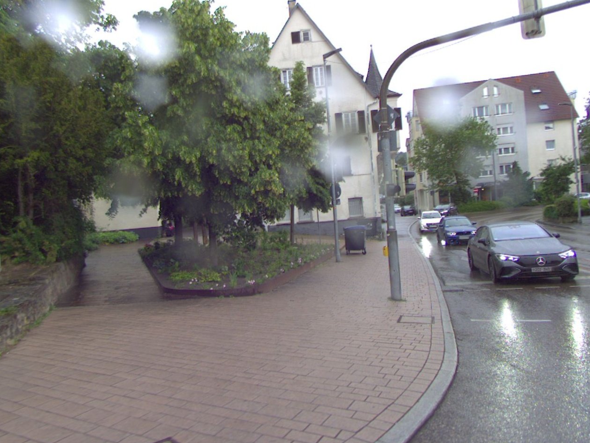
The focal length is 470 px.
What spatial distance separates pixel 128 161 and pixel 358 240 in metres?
13.8

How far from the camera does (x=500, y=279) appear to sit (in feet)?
42.3

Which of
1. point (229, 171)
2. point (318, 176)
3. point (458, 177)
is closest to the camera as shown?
point (229, 171)

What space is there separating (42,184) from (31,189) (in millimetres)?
1361

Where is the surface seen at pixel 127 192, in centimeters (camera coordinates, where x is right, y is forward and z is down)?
(-433, 1166, -73)

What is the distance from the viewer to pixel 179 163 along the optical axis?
37.3 ft

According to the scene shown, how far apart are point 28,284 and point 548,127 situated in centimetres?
7380

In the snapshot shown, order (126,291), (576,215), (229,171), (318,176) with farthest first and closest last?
(576,215), (318,176), (229,171), (126,291)

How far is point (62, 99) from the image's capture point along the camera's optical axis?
39.0 ft

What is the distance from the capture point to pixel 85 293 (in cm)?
1064

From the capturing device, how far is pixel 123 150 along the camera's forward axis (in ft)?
36.1

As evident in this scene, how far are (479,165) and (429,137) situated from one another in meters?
12.0

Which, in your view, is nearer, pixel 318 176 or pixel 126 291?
pixel 126 291

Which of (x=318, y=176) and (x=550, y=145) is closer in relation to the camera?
(x=318, y=176)

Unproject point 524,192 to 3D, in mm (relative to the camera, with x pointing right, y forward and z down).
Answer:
(29573, 63847, -3755)

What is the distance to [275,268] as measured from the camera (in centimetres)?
1349

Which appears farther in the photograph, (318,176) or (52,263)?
(318,176)

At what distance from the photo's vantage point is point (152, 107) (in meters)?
13.8

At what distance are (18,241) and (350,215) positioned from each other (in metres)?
23.6

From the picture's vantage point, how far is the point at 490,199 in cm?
6296

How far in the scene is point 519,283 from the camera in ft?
40.1

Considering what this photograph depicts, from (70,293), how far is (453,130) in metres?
57.0

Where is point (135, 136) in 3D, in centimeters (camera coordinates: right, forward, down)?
(-393, 1113, -202)
